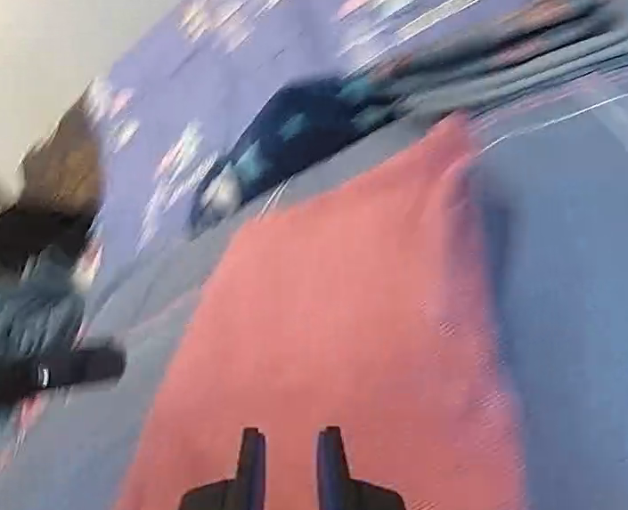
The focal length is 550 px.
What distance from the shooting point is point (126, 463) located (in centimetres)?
31.2

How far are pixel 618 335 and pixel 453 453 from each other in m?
0.080

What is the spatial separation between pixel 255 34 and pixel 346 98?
2.182 feet

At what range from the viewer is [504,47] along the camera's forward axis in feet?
1.355

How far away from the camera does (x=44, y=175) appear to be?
164.5cm

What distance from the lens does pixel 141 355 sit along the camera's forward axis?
44.5 centimetres

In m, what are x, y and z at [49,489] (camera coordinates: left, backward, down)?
(0.198, -0.348, 0.173)

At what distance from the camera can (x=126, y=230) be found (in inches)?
50.39

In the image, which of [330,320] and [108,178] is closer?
[330,320]

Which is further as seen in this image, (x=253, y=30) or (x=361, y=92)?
(x=253, y=30)

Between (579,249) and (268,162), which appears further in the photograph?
(268,162)

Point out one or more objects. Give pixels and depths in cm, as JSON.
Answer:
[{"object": "garment", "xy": [336, 344], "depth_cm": 23.0}]

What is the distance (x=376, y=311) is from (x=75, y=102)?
1.660m

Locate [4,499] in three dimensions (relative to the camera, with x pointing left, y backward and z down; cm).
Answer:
(27.0, -38.8, 21.0)

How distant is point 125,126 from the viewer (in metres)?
1.455

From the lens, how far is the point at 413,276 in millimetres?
235

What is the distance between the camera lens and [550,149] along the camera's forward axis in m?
0.309

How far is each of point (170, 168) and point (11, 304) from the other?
494 mm
